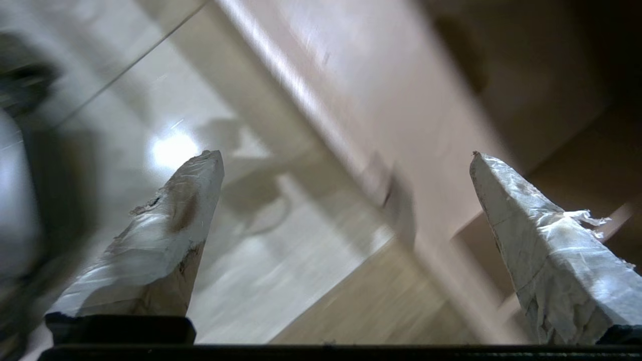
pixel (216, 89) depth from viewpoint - 532 mm.
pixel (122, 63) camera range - 502 mm.
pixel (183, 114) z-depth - 534 mm.
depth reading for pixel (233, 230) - 607 mm.
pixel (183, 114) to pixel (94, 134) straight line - 142 mm.
